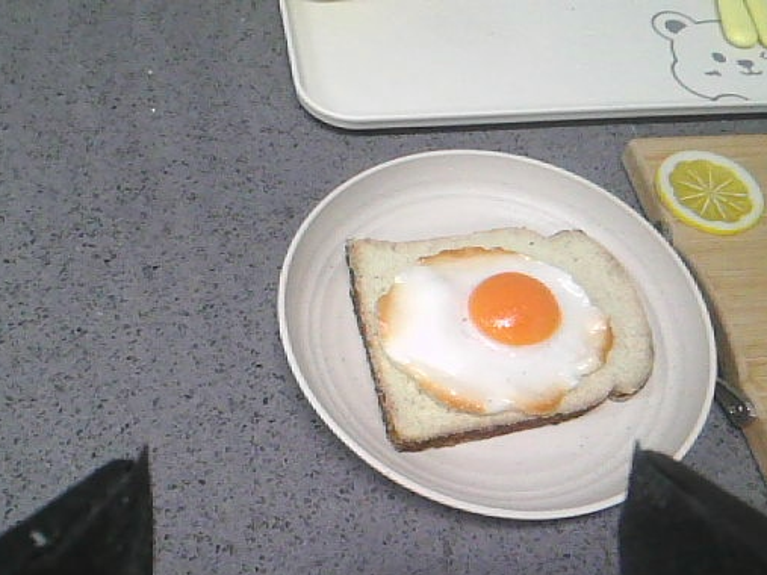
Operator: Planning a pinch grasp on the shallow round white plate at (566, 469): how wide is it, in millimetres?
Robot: about 196 millimetres
